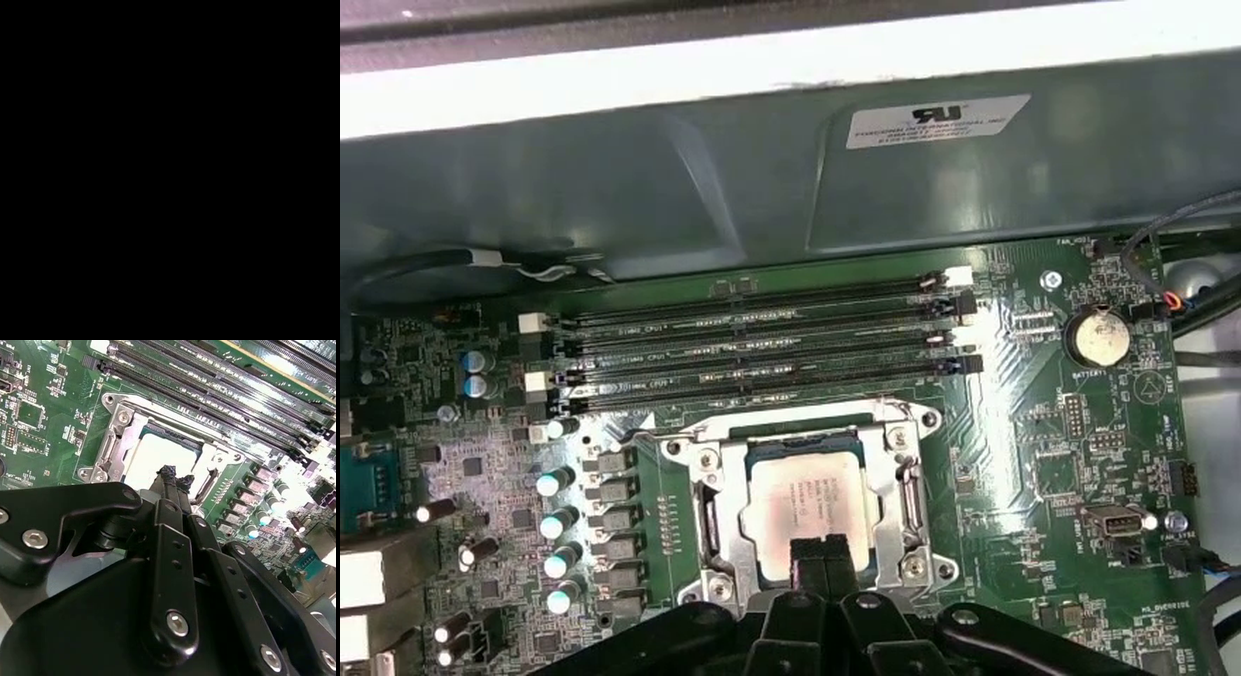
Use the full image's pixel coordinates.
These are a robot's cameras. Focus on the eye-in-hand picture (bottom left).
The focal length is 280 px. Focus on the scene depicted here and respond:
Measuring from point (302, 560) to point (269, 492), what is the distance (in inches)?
3.06

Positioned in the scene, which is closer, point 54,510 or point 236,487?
point 54,510

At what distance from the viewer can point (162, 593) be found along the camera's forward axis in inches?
2.69

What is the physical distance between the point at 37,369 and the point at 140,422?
0.069m

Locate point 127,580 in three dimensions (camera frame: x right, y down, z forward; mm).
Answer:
(-11, 21, 77)

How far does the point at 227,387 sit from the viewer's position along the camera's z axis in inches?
6.65

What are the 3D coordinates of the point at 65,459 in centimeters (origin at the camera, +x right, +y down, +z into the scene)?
(-7.3, -3.5, 19.2)

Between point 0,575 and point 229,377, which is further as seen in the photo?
point 229,377

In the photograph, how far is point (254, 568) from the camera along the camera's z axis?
4.44 inches

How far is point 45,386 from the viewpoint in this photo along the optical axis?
0.166m

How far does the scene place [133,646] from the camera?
0.060m

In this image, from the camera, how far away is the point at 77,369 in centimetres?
16.2

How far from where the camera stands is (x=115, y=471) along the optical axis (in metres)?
0.191

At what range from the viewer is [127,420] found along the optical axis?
0.570 ft

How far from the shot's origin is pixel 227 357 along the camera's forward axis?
159 millimetres

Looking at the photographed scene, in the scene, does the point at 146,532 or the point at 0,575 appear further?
the point at 146,532

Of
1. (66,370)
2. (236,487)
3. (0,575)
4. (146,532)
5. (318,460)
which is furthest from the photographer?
(236,487)

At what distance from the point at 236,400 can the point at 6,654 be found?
17.2 centimetres

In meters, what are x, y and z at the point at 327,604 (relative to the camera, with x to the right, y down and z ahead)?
(0.125, 0.076, 0.227)

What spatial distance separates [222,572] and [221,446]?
0.119 metres

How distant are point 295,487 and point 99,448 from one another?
5.73 inches

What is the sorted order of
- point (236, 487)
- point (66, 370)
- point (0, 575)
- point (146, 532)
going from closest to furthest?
point (0, 575) < point (146, 532) < point (66, 370) < point (236, 487)
